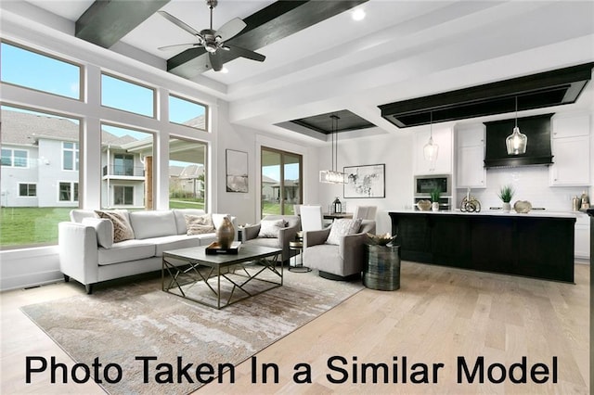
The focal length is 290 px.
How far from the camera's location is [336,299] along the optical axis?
3.17 m

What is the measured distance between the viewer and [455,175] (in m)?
6.23

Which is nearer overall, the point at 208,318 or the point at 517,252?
the point at 208,318

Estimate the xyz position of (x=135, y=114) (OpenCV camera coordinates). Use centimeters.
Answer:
(-256, -131, 464)

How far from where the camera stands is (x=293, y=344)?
2195 mm

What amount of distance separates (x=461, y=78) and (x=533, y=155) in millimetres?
3035

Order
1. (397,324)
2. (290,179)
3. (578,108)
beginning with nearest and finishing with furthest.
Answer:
1. (397,324)
2. (578,108)
3. (290,179)

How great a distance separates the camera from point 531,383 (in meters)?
1.77

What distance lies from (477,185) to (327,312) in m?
4.97

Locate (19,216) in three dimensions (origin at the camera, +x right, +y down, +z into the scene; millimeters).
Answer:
(-3450, 236, 3646)

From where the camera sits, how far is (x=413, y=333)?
2375mm

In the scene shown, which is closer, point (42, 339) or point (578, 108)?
point (42, 339)

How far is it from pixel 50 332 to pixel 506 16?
516 cm

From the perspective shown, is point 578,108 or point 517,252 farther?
point 578,108

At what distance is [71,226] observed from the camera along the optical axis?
3.47 meters

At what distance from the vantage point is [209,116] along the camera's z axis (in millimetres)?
5754

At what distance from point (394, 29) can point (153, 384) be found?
13.4 ft

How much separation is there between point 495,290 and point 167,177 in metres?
5.06

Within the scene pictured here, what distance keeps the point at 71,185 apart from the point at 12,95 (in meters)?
1.22

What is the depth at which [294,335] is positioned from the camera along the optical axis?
2336mm

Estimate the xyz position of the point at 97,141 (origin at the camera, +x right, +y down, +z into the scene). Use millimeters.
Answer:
(-2853, -805, 4211)

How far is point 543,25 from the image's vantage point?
3014mm

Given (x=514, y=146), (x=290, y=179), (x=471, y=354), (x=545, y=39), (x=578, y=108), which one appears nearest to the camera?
(x=471, y=354)
